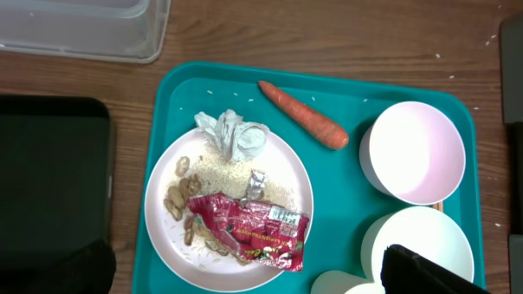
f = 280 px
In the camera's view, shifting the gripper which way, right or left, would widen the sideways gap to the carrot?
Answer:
Left.
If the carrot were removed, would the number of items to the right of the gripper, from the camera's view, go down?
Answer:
Yes.
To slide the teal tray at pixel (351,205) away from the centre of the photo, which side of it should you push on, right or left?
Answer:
Left.
